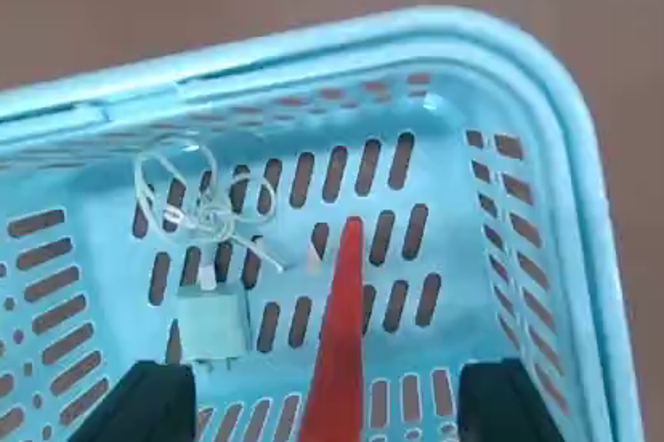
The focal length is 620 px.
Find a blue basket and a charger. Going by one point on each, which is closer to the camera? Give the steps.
Blue basket: at (558, 189), depth: about 22.2 cm
Charger: at (214, 324), depth: about 39.4 cm
Depths: 22.2 < 39.4
Closer: blue basket
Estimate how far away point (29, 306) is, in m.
0.35
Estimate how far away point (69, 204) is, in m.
0.40
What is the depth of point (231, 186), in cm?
41.0
